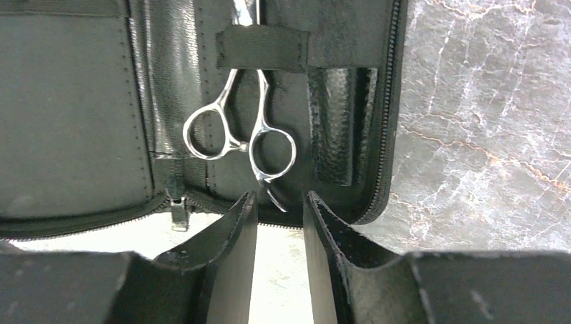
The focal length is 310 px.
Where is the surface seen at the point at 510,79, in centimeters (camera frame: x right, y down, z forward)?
(10.4, -3.8, 14.2)

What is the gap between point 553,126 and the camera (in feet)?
0.483

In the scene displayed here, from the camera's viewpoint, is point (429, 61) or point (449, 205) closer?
point (429, 61)

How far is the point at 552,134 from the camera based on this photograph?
0.487 ft

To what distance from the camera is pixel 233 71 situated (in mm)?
144

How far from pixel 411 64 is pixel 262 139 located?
8.0 centimetres

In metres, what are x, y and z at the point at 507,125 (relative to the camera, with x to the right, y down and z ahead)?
(0.107, -0.018, 0.149)

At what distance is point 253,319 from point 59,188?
0.135 meters

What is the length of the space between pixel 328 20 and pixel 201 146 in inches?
3.34

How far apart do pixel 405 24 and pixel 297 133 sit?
6.8cm

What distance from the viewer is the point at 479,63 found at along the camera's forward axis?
0.141 metres

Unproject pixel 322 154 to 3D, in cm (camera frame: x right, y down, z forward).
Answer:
(1.8, -0.4, 15.3)

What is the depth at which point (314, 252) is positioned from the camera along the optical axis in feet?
0.308

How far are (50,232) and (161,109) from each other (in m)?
0.082

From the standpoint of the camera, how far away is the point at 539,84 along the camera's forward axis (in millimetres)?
142

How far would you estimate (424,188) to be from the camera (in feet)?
0.531

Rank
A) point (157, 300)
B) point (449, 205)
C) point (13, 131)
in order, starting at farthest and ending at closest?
1. point (449, 205)
2. point (13, 131)
3. point (157, 300)

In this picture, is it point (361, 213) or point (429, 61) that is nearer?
point (429, 61)

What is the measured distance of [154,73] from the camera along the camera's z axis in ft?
0.480

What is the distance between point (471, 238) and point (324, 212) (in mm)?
108

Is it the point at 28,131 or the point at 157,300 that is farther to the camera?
the point at 28,131

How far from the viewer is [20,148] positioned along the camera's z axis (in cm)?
13.9

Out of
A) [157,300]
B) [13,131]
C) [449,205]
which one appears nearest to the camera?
[157,300]
